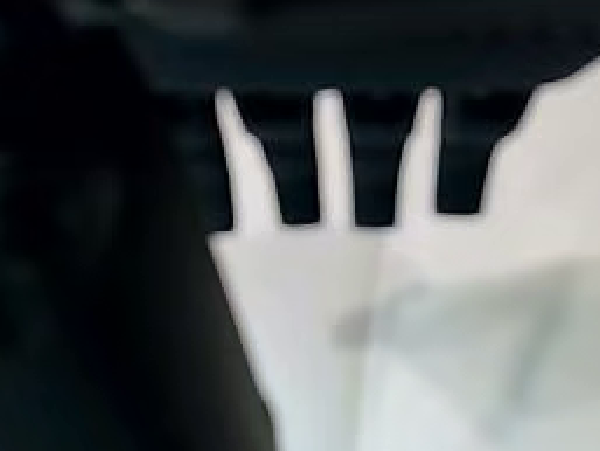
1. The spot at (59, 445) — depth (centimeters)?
From where the picture was taken, the spot at (59, 445) is about 7.2 centimeters away.
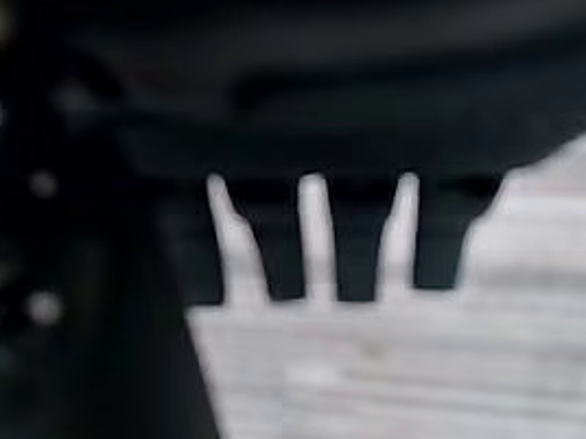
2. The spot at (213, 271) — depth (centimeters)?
From where the picture was taken, the spot at (213, 271) is about 12.4 centimeters away.
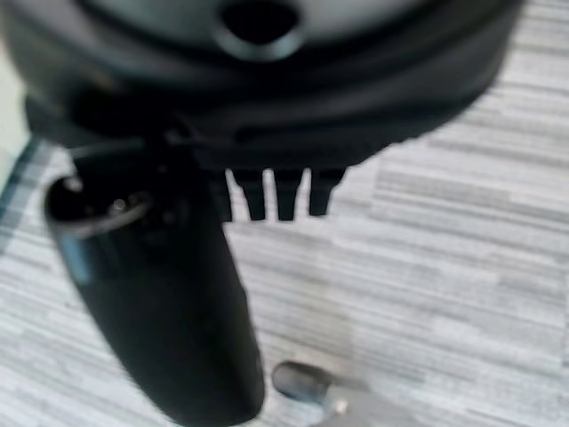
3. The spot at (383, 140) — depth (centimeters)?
From where the picture was taken, the spot at (383, 140) is about 7.2 centimeters away.
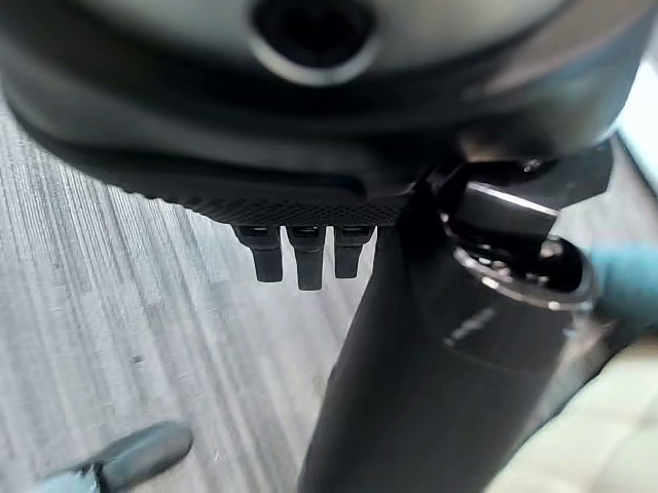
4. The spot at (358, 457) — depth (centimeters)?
From where the picture was taken, the spot at (358, 457) is about 9.2 centimeters away.
